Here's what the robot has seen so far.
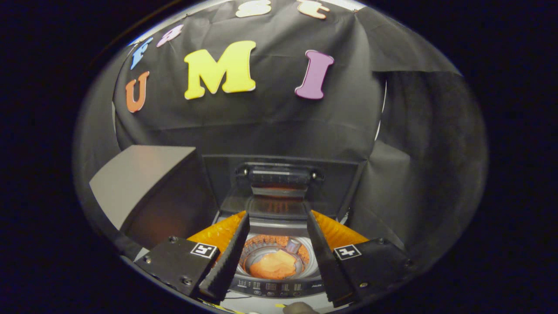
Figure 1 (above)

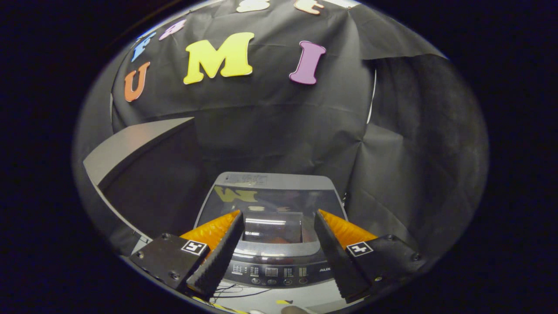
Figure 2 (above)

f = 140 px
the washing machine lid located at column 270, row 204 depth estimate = 0.355 m
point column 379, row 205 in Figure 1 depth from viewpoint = 0.530 m
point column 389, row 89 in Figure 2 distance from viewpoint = 0.412 m
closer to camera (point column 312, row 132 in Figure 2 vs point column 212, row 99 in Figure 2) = point column 212, row 99 in Figure 2
